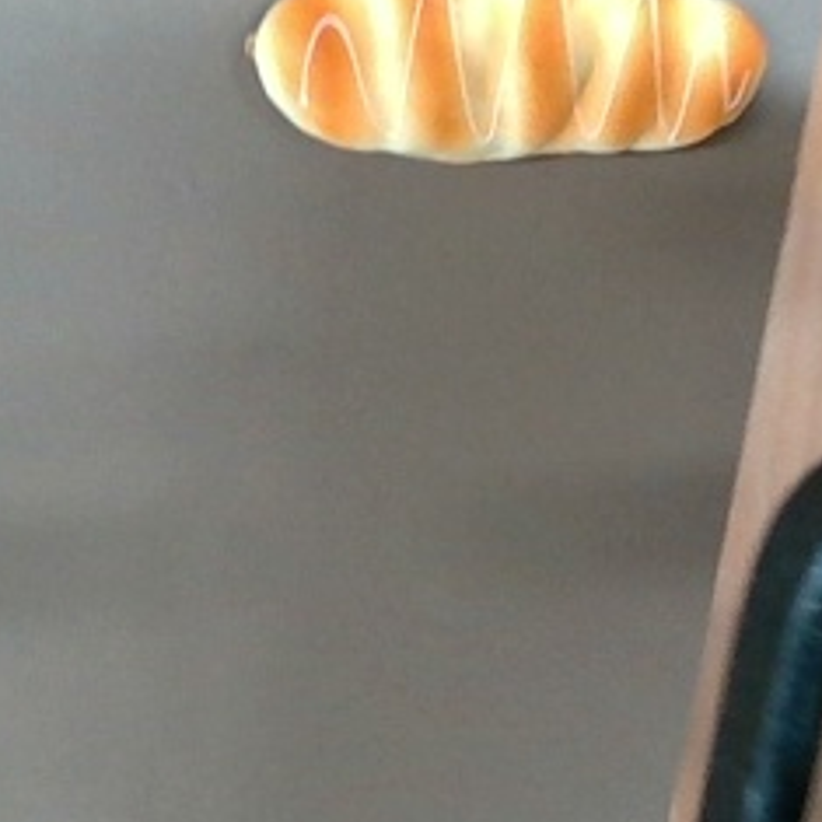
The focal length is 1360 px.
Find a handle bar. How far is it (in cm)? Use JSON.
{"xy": [795, 725], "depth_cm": 13.6}
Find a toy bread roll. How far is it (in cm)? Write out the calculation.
Position in the image: (512, 36)
Edges: (246, 51), (752, 20)
Size in the image = sqrt((752 - 246)^2 + (51 - 20)^2) = 507 px
Real size ≈ 13.2 cm
Depth = focal length * real size / size in the image = 1360 * 13.2 / 507 = 35.4 cm
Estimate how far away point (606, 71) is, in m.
0.34
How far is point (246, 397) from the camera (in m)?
0.39
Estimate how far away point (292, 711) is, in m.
0.42
